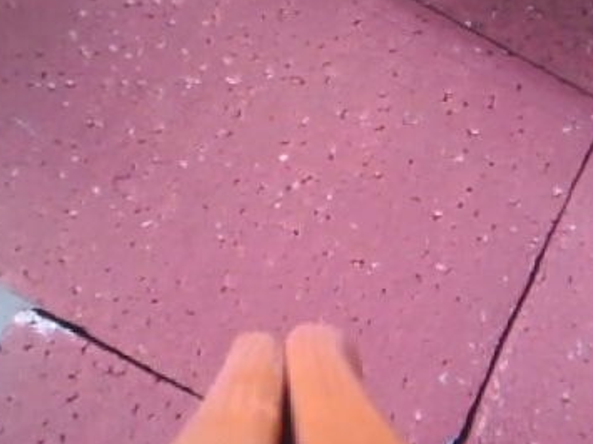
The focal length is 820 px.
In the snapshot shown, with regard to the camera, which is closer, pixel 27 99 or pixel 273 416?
pixel 273 416

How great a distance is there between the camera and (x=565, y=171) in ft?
0.732

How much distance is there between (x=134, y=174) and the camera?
8.15 inches

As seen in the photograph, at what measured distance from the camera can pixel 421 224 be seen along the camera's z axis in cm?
21.6

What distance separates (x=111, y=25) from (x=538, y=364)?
14.1 cm

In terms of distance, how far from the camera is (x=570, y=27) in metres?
0.228

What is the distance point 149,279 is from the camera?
8.05 inches

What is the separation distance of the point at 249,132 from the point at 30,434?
0.090 m

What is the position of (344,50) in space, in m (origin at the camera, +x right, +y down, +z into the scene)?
(0.013, -0.046, 0.219)

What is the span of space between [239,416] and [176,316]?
0.380 ft

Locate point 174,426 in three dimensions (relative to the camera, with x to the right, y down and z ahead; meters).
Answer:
(-0.029, 0.049, 0.201)

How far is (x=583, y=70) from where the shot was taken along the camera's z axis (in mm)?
227

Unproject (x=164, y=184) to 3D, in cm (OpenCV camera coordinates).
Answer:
(-3.3, -1.0, 20.8)

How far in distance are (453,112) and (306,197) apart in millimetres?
47

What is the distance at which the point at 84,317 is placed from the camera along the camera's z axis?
20.1 cm

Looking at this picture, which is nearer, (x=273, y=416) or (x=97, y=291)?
(x=273, y=416)

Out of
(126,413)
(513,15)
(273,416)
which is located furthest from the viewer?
(513,15)

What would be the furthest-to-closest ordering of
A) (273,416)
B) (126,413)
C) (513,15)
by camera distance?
(513,15) → (126,413) → (273,416)

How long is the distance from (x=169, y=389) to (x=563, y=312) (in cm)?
10.4

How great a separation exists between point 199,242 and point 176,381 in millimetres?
34

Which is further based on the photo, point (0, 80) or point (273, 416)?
point (0, 80)

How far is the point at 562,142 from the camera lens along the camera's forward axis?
0.735ft

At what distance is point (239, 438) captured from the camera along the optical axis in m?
0.086
